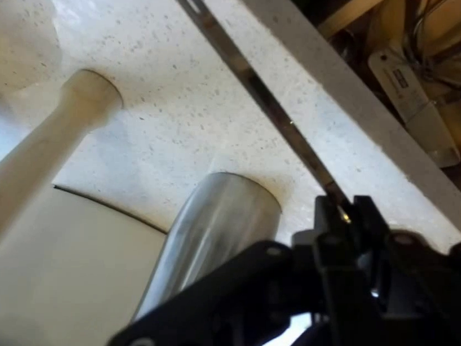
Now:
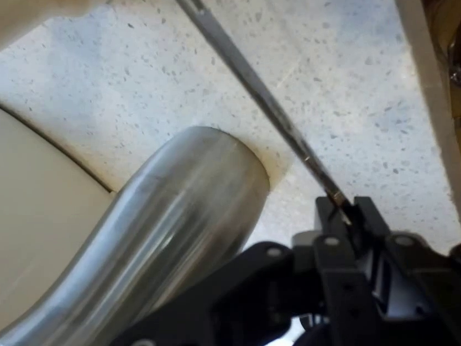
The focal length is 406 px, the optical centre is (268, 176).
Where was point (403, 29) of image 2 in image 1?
[310, 75]
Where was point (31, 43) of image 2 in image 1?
[84, 146]
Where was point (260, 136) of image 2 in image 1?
[255, 169]
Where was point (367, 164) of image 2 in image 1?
[338, 170]
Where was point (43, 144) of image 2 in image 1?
[115, 214]
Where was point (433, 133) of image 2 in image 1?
[369, 137]
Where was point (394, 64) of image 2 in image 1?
[317, 98]
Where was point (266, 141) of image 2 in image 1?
[261, 172]
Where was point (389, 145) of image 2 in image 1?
[345, 153]
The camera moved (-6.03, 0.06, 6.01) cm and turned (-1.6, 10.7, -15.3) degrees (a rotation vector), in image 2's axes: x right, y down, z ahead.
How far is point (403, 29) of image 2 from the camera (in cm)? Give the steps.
Same point in image 1: (310, 75)
Lens distortion: small
Without the rotation = (310, 75) rotated by (1.6, -10.7, 15.3) degrees = (262, 68)
Disparity in x = 262 - 403 = -141 px
Pixels from centre = 262 - 268 = -6 px
Depth = (focal length * move right - pixels from centre * move ahead) / disparity = (406 * (-6.03) - (-6) * 6.01) / (-141) = (-2448.18 - (-36.06)) / (-141) = -2412.12 / (-141) = 17.1 cm
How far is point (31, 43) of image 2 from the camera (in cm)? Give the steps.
Same point in image 1: (84, 146)
Lens distortion: small
Without the rotation = (84, 146) rotated by (1.6, -10.7, 15.3) degrees = (1, 67)
Disparity in x = 1 - 31 = -30 px
Pixels from centre = 1 - 268 = -267 px
Depth = (focal length * move right - pixels from centre * move ahead) / disparity = (406 * (-6.03) - (-267) * 6.01) / (-30) = (-2448.18 - (-1604.67)) / (-30) = -843.51 / (-30) = 28.1 cm
